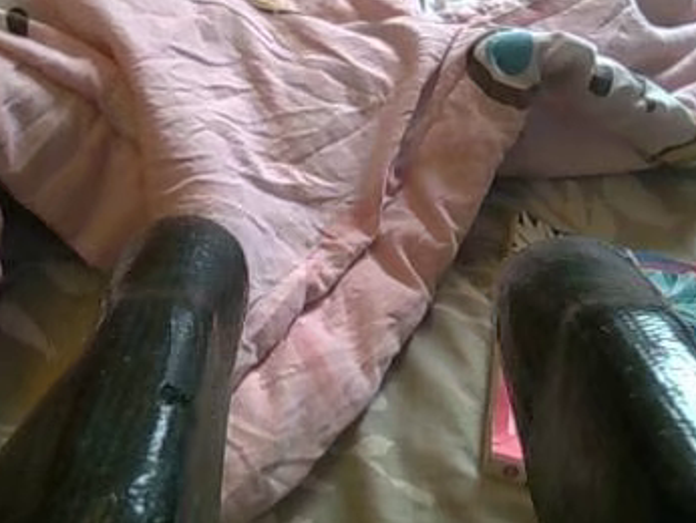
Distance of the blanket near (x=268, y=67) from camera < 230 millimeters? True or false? false
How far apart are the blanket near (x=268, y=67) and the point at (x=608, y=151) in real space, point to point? approximately 195 millimeters
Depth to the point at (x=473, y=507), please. approximately 330 millimeters
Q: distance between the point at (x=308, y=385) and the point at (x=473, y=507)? approximately 81 millimeters
